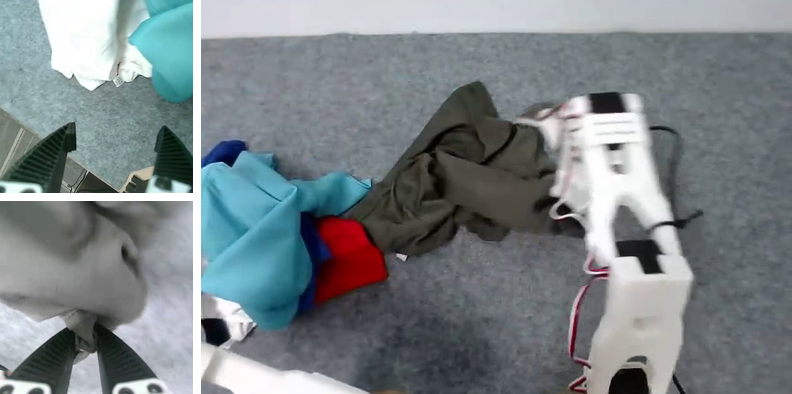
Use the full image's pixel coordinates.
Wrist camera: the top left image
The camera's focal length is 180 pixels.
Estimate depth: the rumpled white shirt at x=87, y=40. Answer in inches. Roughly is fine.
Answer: Approximately 7 inches.
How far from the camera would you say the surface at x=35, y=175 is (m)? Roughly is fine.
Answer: It's roughly 0.08 metres from the lens.
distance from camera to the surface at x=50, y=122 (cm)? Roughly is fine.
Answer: Close to 29 centimetres.
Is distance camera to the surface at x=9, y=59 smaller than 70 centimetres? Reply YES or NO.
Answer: YES.
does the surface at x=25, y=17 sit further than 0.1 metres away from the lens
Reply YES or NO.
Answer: YES.
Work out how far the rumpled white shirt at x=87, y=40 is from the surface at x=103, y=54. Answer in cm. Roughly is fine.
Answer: It comes to 2 centimetres.
